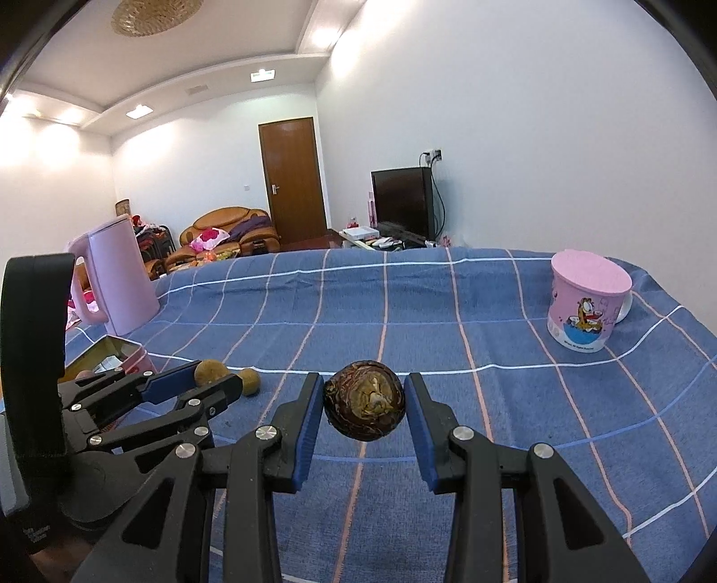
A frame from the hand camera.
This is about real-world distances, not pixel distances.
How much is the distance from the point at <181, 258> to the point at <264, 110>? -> about 2.61 m
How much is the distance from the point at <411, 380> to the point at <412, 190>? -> about 1.65 m
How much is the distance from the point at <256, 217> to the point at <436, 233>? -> about 2.65 m
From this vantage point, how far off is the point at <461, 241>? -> about 1.48 m
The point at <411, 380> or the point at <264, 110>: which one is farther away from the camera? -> the point at <264, 110>
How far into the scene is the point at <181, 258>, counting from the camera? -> about 2.84 m
